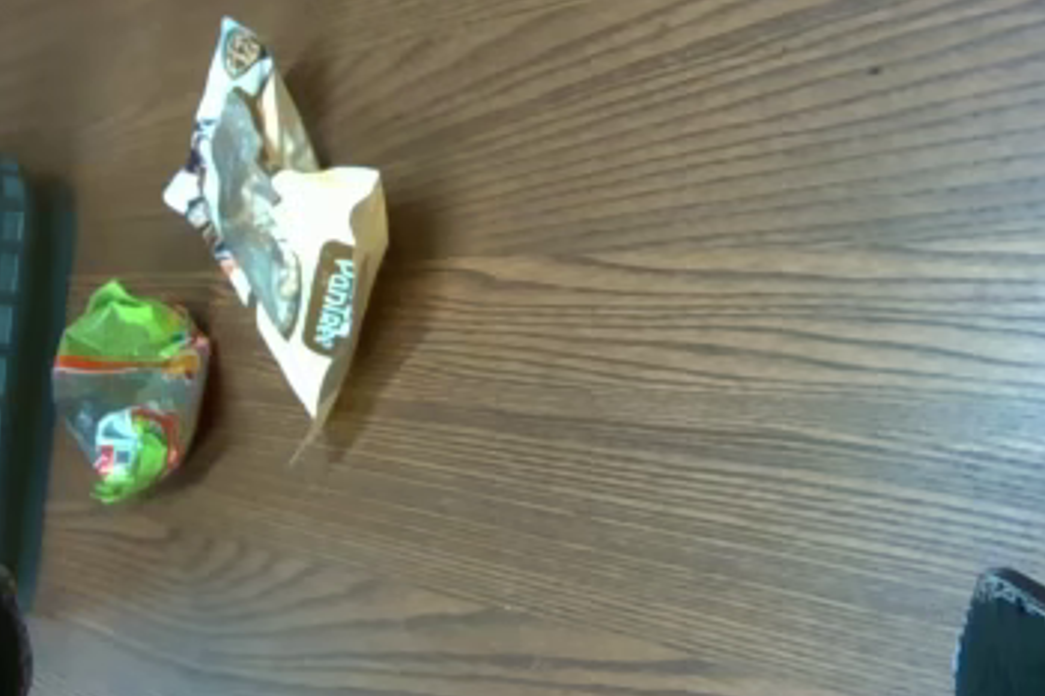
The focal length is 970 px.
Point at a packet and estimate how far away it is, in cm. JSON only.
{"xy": [132, 350], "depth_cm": 58.0}
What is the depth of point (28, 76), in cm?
81.4
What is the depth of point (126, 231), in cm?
68.5
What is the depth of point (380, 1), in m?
0.55
